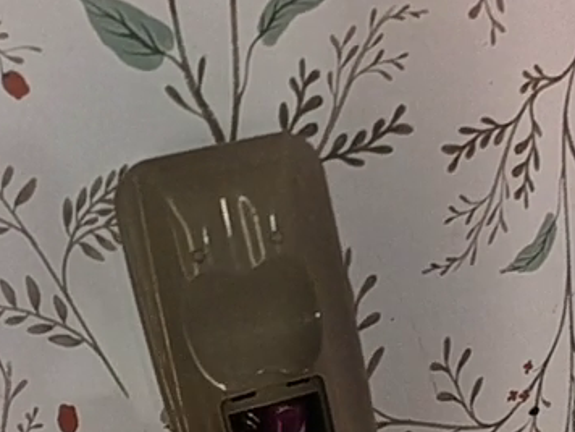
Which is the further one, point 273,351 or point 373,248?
point 373,248

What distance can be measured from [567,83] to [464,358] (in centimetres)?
9.8

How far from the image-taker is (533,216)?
16.3 centimetres

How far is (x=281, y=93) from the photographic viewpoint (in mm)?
144

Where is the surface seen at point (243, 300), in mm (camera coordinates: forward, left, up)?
(117, 10, -18)

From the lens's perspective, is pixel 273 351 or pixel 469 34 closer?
pixel 273 351

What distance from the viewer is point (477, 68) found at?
159 mm

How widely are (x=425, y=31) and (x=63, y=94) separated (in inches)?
4.11

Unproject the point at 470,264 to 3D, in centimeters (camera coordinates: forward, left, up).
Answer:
(15.7, -5.4, -1.5)

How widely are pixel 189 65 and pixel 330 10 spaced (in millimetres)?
43

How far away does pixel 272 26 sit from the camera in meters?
0.144

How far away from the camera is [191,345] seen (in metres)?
0.116

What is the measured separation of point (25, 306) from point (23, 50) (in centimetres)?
6.6

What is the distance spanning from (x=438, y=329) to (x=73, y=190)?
107 mm

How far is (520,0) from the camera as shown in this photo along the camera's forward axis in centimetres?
16.5

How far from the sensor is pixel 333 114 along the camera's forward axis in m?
0.147

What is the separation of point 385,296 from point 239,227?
0.053 m

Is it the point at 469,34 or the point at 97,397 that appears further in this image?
the point at 469,34

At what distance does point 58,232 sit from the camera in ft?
0.426

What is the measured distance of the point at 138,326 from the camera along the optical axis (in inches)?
5.27

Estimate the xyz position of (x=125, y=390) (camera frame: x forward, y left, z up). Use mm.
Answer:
(133, 41, -45)
